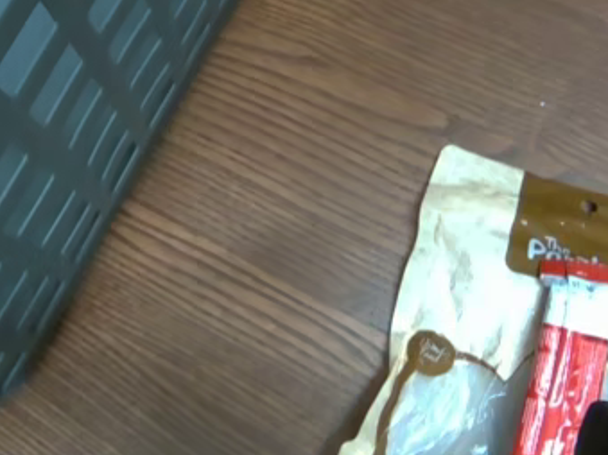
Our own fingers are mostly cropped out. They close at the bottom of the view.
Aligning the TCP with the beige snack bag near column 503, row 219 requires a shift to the right.
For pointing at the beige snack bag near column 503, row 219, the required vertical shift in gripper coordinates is down.
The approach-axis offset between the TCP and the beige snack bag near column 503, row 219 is 0.197 m.
